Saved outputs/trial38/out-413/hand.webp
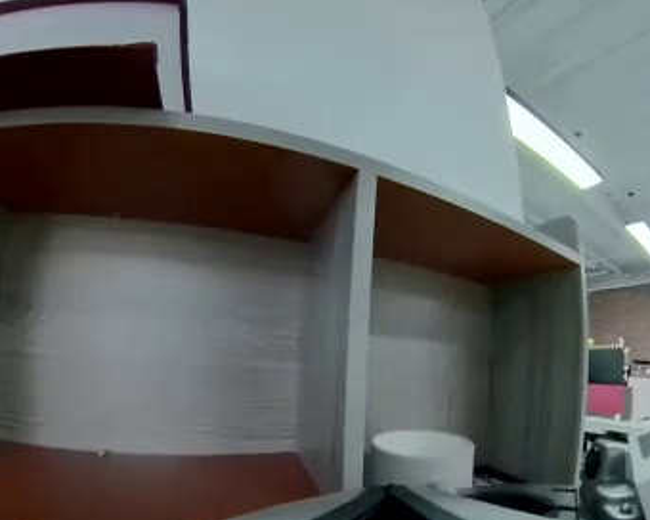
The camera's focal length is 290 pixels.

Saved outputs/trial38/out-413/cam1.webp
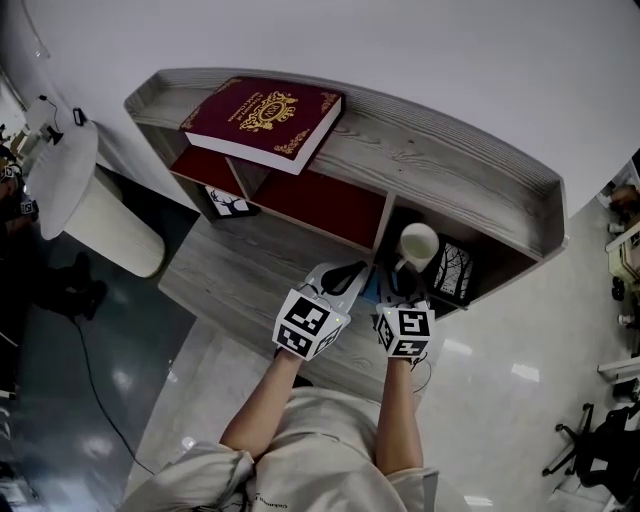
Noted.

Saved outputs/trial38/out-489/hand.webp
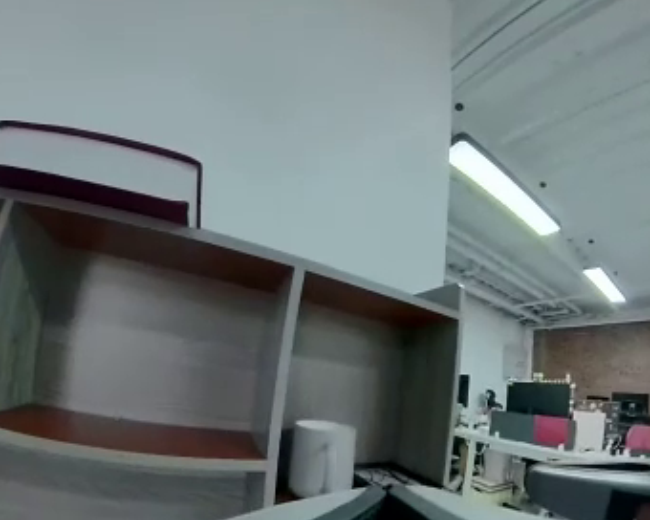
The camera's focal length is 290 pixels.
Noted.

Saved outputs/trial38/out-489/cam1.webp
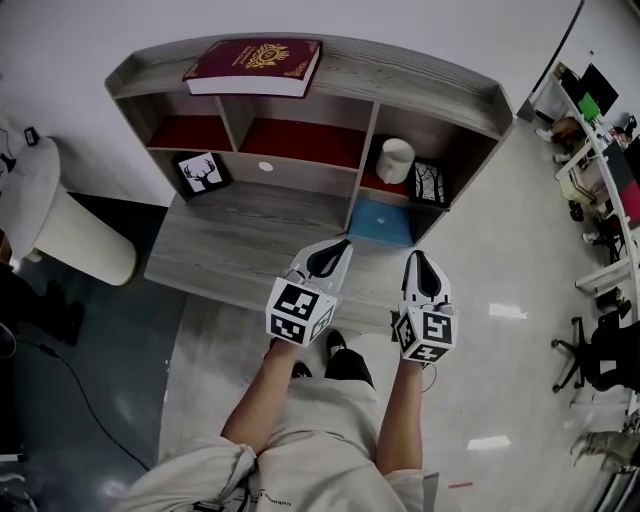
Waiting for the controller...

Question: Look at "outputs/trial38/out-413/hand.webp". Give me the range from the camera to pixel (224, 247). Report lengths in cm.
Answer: around 27.1cm

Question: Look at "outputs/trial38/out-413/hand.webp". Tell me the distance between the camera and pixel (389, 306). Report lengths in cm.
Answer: around 29.9cm

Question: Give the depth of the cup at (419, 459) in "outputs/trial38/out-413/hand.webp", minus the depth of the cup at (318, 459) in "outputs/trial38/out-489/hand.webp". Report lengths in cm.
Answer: -13.4cm

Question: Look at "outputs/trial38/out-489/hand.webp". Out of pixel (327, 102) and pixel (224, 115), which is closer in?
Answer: pixel (224, 115)

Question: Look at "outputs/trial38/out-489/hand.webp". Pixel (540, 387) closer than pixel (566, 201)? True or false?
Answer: true

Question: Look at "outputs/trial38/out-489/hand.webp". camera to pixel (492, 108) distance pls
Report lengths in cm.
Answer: around 170.4cm

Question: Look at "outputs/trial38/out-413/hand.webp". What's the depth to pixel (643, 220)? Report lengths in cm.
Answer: around 182.6cm

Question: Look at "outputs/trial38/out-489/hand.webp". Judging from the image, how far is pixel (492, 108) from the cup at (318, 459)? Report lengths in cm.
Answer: around 218.9cm

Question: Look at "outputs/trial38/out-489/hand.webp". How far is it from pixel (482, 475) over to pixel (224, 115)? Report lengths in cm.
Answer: around 358.8cm

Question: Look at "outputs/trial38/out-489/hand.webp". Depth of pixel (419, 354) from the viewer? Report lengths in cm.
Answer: around 44.4cm

